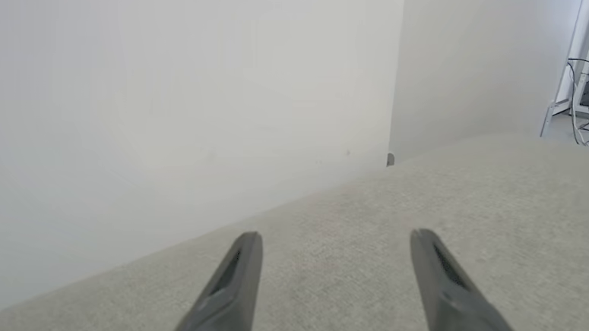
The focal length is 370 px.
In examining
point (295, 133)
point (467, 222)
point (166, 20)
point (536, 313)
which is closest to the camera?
point (536, 313)

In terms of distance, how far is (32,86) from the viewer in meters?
0.332

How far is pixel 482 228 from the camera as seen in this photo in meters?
0.266

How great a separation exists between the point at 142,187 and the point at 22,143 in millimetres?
110

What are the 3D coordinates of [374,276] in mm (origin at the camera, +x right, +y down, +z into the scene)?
(48, 68, 221)

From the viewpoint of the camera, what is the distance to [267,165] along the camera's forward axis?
1.670 ft

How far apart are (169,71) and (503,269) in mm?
351

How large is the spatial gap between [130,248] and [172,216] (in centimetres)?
5.4

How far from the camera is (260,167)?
1.644ft

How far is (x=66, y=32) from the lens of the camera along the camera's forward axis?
1.101 ft

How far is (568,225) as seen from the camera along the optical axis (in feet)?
0.861

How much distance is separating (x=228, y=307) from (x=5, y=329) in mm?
205

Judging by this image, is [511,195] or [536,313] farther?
[511,195]

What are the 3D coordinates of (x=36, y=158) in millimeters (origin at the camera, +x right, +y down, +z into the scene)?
(-222, -6, 347)

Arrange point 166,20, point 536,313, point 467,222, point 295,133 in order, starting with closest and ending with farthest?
point 536,313 < point 467,222 < point 166,20 < point 295,133

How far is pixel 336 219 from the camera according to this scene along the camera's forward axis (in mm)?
299

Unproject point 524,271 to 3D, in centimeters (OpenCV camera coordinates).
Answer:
(14.2, 6.6, 21.4)

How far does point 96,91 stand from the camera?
36.3cm

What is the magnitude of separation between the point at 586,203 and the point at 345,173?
0.360 m

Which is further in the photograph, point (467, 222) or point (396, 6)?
point (396, 6)

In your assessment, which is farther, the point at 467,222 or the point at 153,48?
the point at 153,48

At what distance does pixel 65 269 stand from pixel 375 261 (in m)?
0.313

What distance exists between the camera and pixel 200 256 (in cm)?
26.2
